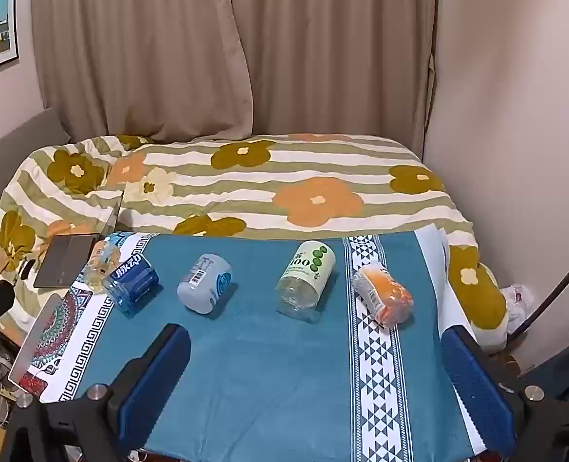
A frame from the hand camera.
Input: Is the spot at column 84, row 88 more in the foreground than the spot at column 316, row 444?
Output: No.
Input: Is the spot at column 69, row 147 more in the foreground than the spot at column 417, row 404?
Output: No.
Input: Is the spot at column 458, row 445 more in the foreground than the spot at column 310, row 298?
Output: Yes.
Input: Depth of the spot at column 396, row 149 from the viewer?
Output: It's roughly 131.4 cm from the lens.
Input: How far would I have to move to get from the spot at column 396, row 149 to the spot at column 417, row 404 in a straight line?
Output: ~124.3 cm
